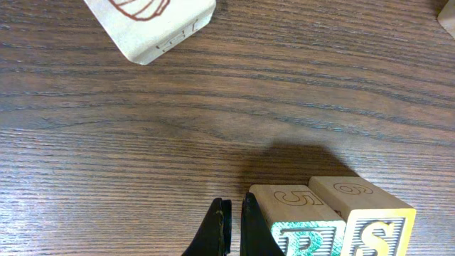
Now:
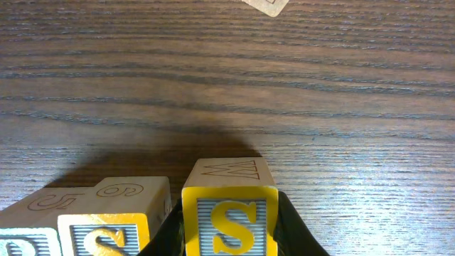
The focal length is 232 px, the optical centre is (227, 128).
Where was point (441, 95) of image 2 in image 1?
out of view
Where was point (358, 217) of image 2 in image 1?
out of view
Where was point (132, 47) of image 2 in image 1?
[365, 64]
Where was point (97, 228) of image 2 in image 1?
[373, 221]
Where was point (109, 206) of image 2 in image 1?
[375, 202]
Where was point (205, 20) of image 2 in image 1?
[424, 50]
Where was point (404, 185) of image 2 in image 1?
out of view
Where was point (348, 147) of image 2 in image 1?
out of view
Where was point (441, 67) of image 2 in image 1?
out of view
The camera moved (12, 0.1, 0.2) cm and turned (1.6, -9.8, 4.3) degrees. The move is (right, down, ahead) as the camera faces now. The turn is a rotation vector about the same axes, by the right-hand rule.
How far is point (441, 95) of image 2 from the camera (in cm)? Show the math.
In image 1: out of view, so can't triangulate
Estimated depth ≈ 9.9 cm
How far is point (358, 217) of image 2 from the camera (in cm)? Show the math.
In image 1: out of view, so can't triangulate
Estimated depth ≈ 11.0 cm
